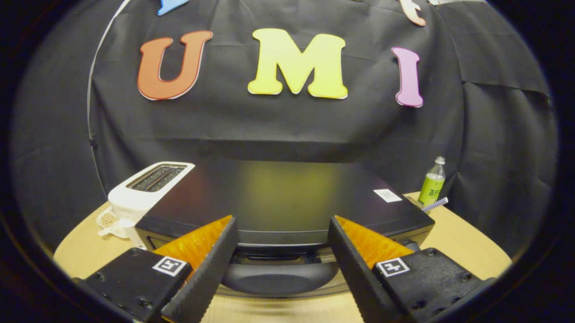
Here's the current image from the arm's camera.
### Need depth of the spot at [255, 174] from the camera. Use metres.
approx. 0.275 metres

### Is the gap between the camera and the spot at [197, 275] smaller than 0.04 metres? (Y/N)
N

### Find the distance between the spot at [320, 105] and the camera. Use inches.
approx. 22.1 inches

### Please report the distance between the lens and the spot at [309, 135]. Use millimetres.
approx. 570 millimetres

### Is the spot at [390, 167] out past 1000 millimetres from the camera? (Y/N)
N

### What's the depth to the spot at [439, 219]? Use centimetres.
approx. 39.9 centimetres

